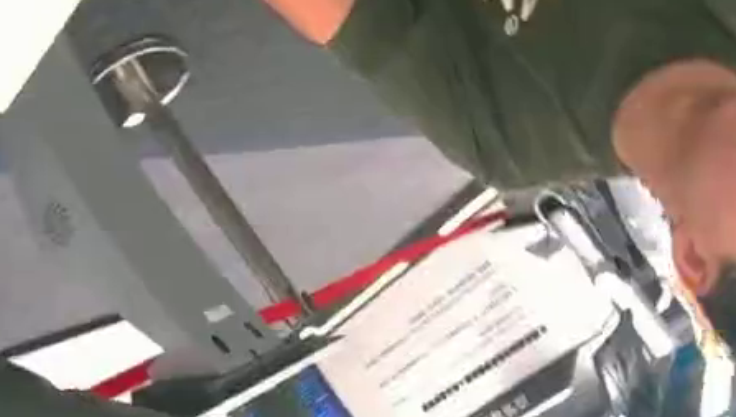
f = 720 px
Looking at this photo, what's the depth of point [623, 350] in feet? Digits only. 15.6
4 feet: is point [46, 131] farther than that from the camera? Yep
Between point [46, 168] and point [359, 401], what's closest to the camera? point [46, 168]
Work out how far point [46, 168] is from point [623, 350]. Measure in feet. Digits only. 13.8
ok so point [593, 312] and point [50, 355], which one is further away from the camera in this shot point [593, 312]
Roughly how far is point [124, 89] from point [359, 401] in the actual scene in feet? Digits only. 16.7
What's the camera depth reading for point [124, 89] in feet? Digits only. 7.0
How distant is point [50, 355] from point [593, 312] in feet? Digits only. 13.9
